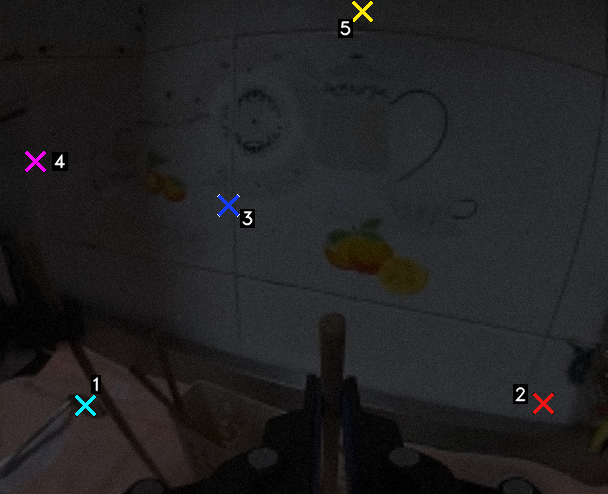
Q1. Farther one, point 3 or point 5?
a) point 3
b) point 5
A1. a)

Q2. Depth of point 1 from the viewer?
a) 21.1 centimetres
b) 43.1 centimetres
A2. b)

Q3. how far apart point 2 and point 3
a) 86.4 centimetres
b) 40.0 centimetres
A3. b)

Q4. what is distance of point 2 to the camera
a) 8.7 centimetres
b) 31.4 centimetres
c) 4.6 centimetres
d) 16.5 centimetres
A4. b)

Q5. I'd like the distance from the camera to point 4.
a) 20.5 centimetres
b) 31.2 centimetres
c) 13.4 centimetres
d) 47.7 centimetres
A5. d)

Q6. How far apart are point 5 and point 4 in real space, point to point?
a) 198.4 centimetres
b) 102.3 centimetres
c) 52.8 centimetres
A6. c)

